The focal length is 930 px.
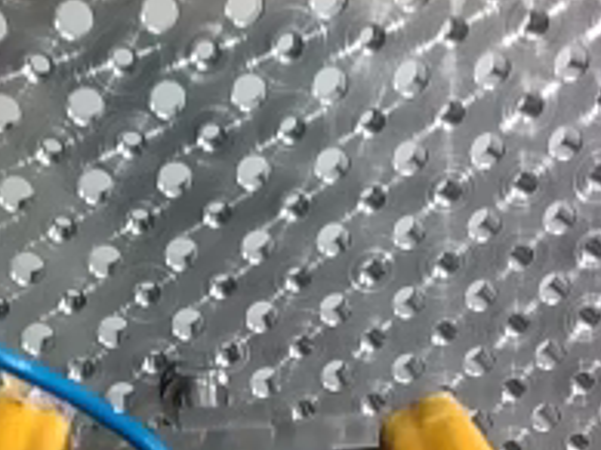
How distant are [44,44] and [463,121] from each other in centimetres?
10.5

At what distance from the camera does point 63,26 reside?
0.22 metres

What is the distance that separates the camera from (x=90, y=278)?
23.7 centimetres

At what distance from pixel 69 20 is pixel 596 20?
0.420ft

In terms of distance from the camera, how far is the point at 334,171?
24.2cm

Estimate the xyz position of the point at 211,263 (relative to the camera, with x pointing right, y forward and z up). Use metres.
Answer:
(-0.023, 0.242, -0.010)

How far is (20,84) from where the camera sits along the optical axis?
0.718 ft

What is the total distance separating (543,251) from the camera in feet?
0.84

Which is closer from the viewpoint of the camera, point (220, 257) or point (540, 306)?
point (220, 257)

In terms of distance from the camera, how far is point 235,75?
0.23 m

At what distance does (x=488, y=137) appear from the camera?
24.6cm

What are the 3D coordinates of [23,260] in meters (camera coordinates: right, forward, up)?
(-0.071, 0.233, -0.009)

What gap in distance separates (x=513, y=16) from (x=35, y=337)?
0.14 meters

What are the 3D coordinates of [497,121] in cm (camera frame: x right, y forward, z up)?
(5.0, 24.3, 2.6)

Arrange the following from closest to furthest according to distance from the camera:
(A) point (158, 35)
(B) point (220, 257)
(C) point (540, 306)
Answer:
(A) point (158, 35) < (B) point (220, 257) < (C) point (540, 306)

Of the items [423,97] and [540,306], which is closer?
[423,97]

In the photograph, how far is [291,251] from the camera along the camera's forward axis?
0.802 feet

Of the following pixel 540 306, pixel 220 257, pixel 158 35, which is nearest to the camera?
pixel 158 35

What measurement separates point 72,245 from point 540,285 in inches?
5.00

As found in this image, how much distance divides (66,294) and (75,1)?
0.07m

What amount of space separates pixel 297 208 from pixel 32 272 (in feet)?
0.23

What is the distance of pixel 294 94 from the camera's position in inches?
9.12
